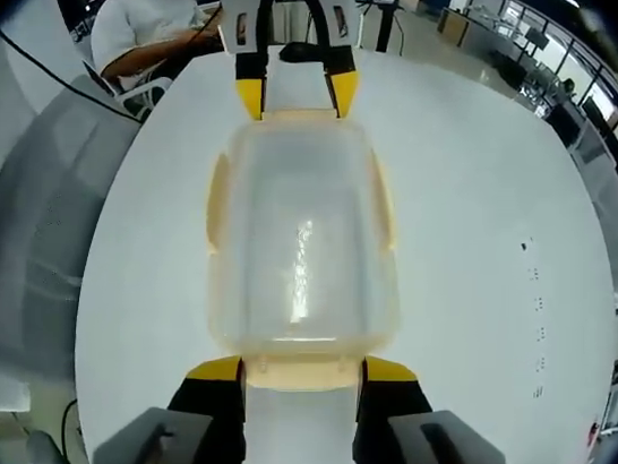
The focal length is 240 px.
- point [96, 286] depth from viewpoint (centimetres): 19.2
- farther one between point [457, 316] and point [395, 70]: point [395, 70]
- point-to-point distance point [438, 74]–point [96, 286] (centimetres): 75.3
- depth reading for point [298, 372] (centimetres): 10.2
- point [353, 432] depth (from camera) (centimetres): 15.1
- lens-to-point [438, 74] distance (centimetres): 41.8
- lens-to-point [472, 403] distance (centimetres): 15.6
